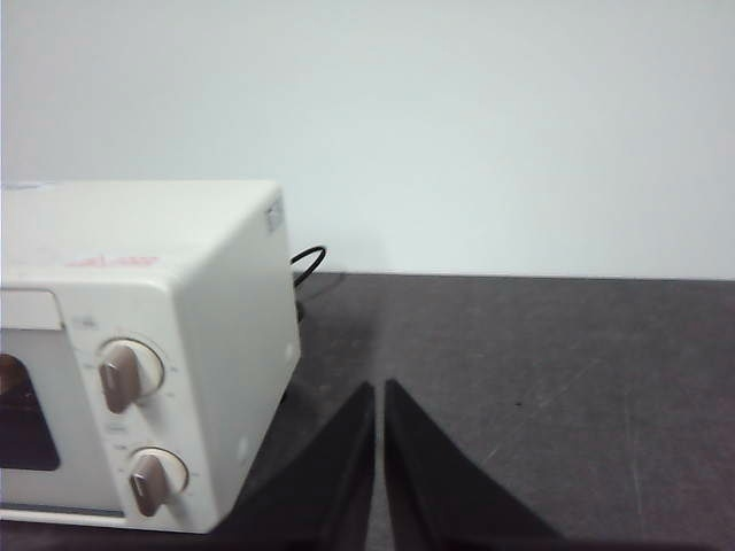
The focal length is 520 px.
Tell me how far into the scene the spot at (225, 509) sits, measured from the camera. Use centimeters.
Its depth is about 33.4 cm.

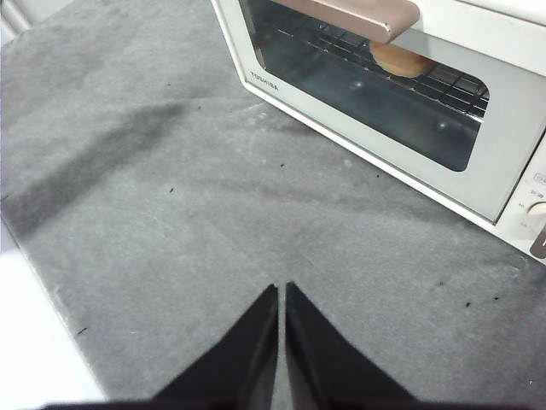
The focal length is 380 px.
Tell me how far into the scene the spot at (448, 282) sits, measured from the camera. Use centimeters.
Its depth is about 31.0 cm.

